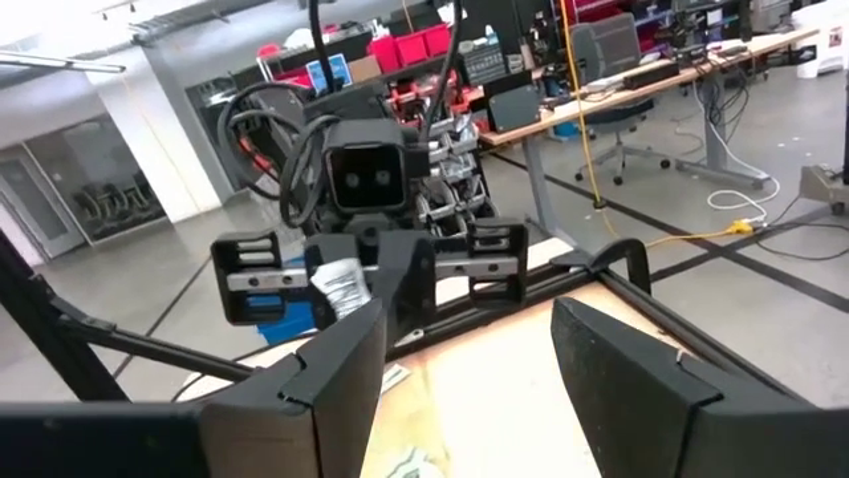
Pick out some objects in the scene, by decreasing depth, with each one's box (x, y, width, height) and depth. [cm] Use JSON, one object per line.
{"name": "black office chair", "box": [70, 191, 32, 31], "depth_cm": 540.8}
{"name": "black office chair", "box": [570, 13, 101, 173], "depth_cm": 334.9}
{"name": "wooden desk", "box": [480, 28, 338, 214], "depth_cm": 240.3}
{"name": "red storage bin", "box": [422, 24, 29, 33], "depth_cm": 205.7}
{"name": "red storage bin", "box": [395, 32, 33, 34], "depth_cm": 205.6}
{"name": "red storage bin", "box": [367, 36, 34, 38], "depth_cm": 204.7}
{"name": "wooden desk", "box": [362, 284, 317, 194], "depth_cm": 51.5}

